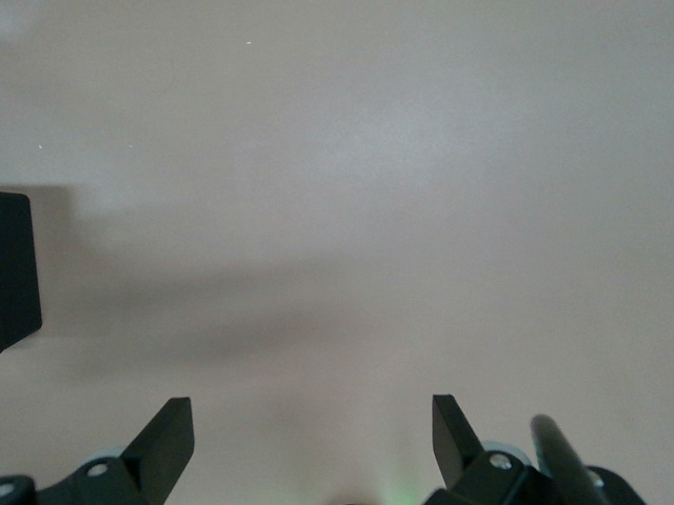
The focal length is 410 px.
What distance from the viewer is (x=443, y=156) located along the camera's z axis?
2.084ft

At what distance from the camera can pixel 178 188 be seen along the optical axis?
644 millimetres

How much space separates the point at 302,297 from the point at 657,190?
0.591 meters

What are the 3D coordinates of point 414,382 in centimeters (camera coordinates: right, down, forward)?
(12.6, 21.7, 68.8)

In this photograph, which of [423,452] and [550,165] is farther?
[423,452]

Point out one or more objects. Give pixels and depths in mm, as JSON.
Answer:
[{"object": "box", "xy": [15, 267], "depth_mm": 601}]

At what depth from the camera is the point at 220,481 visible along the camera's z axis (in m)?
0.716

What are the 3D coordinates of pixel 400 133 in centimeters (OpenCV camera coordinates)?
(9.4, -18.8, 63.1)

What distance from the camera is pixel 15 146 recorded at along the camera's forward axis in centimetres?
63.5

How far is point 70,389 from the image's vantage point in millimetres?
692

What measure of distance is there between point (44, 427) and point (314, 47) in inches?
30.76

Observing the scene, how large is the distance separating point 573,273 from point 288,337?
18.88 inches

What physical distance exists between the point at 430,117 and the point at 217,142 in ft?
1.090

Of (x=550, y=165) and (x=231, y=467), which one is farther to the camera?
(x=231, y=467)

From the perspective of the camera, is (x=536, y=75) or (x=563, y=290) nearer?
(x=536, y=75)

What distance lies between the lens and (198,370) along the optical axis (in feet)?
2.255

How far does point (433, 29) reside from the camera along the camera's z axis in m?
0.609

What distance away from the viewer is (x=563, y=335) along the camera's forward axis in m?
0.675
